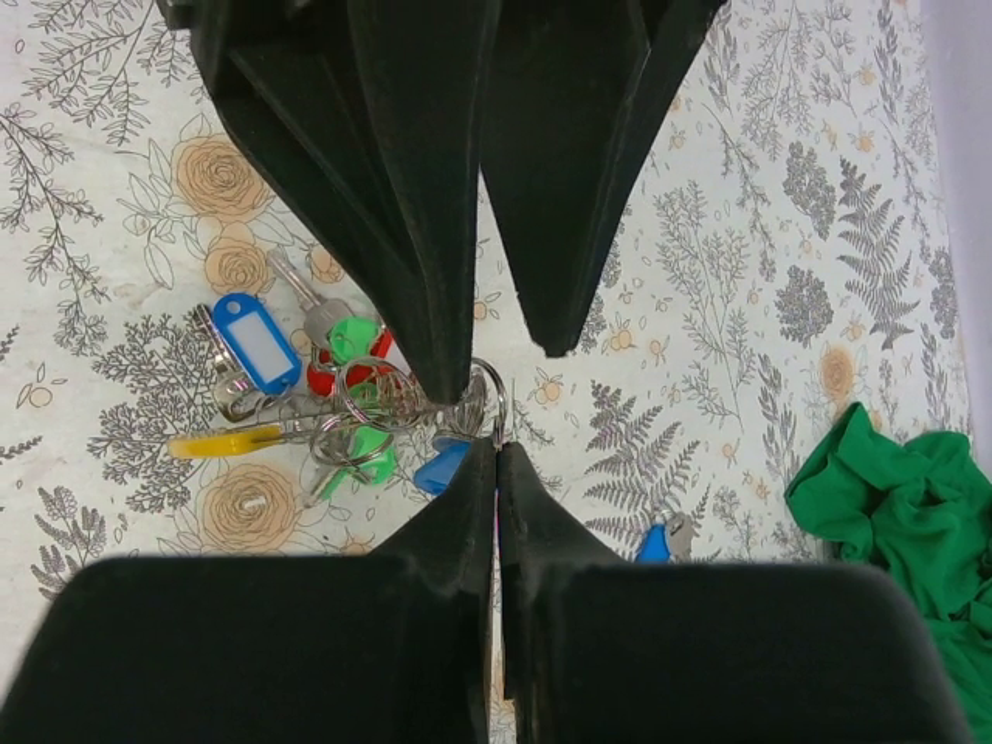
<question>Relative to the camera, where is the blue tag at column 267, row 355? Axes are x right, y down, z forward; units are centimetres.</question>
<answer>(-10.3, -1.0, 26.8)</answer>
